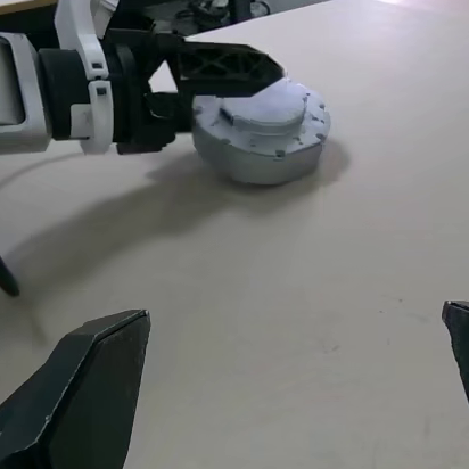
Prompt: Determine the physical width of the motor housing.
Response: 6.0 centimeters

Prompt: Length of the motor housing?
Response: 9.0 centimeters

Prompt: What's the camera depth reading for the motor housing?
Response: 27.2 centimeters

